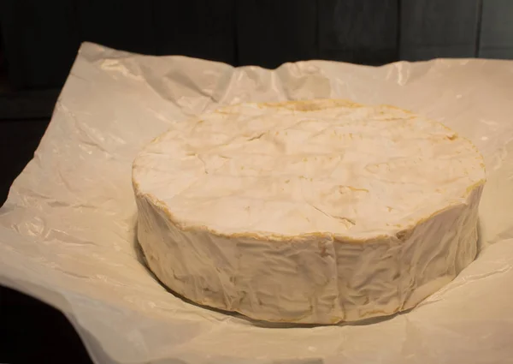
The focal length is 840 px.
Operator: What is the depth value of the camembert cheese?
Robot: The depth is 262 millimetres.
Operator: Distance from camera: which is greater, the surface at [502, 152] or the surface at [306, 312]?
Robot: I'd go with the surface at [502, 152].
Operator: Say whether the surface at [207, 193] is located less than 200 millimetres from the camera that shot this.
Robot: Nope.
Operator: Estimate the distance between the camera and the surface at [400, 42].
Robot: Depth: 380 millimetres.
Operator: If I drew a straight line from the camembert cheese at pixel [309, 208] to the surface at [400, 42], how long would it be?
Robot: 146 millimetres
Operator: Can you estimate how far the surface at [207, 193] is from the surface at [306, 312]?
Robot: It comes to 52 millimetres.
